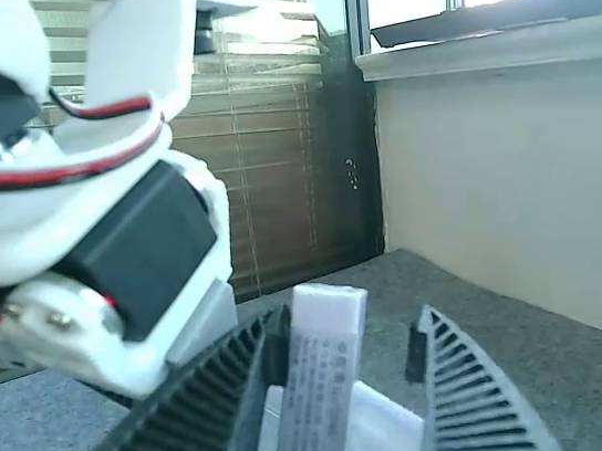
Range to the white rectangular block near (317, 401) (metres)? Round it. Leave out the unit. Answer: 0.12
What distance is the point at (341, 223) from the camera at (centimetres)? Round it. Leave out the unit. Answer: 71
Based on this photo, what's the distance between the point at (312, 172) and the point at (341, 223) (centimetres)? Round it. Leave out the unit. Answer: 9
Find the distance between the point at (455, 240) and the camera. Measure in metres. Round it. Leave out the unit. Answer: 0.59
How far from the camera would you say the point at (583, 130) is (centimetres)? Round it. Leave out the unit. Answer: 41
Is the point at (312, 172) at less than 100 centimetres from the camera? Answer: Yes
